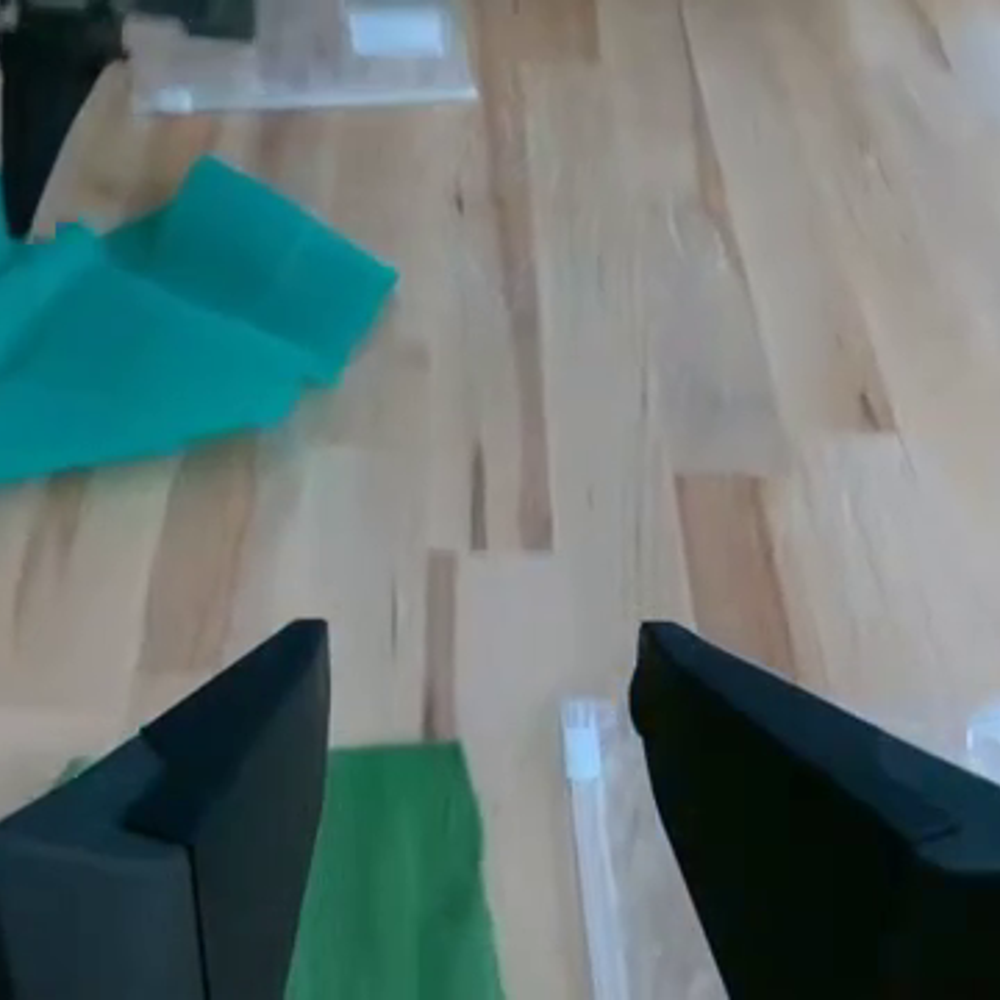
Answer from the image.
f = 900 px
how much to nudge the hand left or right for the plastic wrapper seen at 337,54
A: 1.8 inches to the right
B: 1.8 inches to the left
B
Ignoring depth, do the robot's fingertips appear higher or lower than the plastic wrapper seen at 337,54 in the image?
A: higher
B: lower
B
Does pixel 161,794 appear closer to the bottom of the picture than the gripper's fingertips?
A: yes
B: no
A
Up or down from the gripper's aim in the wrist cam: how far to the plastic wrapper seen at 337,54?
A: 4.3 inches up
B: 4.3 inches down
A
